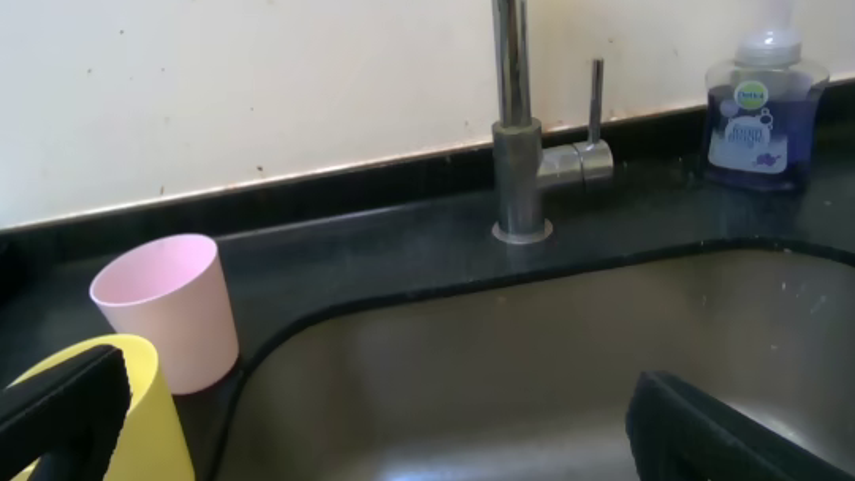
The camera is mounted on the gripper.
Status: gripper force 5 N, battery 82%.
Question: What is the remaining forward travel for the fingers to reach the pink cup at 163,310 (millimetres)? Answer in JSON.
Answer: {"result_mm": 152}

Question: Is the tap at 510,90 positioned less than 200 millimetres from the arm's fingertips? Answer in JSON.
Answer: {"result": false}

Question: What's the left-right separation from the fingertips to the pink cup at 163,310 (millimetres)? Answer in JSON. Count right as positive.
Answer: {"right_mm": -123}

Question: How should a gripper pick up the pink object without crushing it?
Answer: Grip its sides or rim gently

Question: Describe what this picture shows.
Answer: A kitchen or washroom sink set in a dark counter, with a metal faucet, a pink cup, a yellow cup and a bottle of purple soap, with dark gripper fingers at the edges.

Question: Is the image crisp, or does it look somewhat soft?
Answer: It looks somewhat soft, with fine details slightly blurred.

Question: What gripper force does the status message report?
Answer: 5 N

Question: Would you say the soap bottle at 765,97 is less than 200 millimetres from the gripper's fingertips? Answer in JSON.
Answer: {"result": false}

